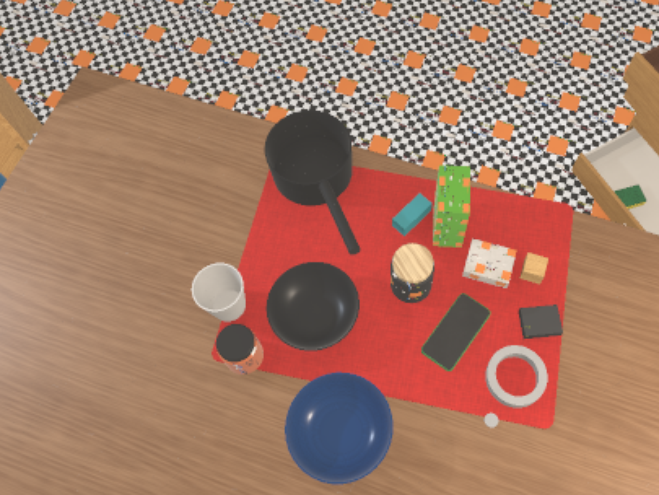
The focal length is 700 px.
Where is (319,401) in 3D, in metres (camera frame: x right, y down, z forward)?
(-0.016, 0.269, 1.244)

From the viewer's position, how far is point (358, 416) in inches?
48.76

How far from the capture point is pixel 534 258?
4.228 ft

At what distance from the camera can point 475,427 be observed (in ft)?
3.997

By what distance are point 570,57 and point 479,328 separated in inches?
58.48

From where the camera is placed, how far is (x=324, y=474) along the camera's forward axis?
1.180 metres

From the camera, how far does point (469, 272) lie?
4.267 feet

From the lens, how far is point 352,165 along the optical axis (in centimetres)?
142.1

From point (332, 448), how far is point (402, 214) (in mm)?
452

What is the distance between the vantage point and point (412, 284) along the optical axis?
1224mm

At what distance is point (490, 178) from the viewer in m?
2.211

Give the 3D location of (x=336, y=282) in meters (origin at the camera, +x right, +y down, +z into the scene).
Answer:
(0.013, 0.065, 1.318)

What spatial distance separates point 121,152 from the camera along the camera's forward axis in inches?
59.02

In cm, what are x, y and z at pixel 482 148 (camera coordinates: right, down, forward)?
(50.5, -32.5, 225.6)

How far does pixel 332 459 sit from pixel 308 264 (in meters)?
0.346

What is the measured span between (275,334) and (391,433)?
10.45 inches
